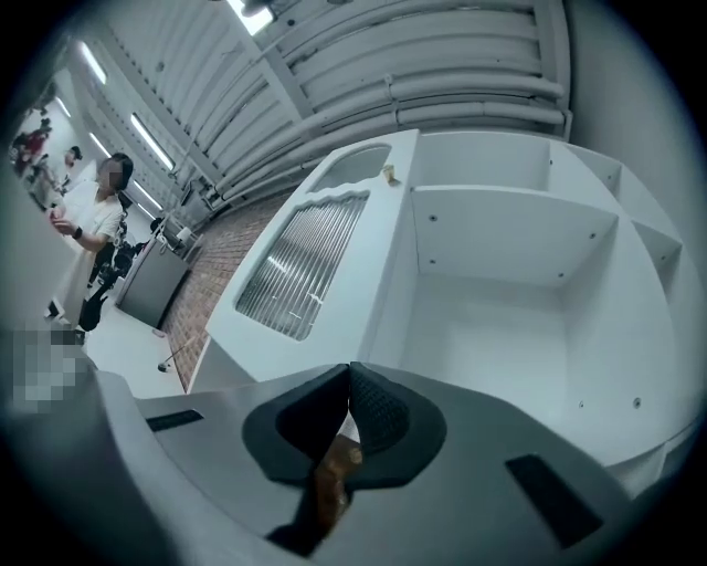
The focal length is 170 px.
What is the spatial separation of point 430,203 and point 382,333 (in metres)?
0.219

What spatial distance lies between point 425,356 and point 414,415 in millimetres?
326

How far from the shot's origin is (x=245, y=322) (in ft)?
0.675

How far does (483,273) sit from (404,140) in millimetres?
377

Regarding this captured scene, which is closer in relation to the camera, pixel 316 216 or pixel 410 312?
pixel 316 216

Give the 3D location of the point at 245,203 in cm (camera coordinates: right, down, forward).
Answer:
(-142.2, -101.3, 192.8)

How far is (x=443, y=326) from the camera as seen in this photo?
34.1cm

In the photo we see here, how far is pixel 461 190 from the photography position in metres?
0.208

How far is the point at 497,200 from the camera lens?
0.191 m

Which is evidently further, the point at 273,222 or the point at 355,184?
the point at 273,222

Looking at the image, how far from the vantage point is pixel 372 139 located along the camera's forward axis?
426mm

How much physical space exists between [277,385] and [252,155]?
1.887m

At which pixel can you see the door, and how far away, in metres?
[303, 266], 0.233 metres

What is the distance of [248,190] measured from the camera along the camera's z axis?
1.581m

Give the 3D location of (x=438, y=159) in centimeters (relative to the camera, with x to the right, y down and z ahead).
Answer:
(26.0, -36.1, 41.2)

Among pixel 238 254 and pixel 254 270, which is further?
pixel 238 254

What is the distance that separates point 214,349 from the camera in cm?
25.2

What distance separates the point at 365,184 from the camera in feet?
0.898
